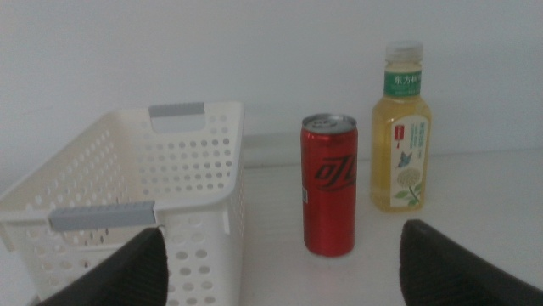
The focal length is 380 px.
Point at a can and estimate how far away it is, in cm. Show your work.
Pixel: (330, 186)
Edge pixels: (329, 114), (329, 257)
Apparent span = 257 - 114 = 143 px
True span ≈ 15.6 cm
Depth = focal length · true span / apparent span = 380 · 15.6 / 143 = 41.5 cm
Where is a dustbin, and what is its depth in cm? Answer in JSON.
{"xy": [187, 171], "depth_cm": 53.2}
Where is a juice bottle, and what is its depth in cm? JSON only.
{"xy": [400, 140], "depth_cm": 45.9}
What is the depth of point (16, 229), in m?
0.274
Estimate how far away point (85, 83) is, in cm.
58.4
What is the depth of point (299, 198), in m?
0.556
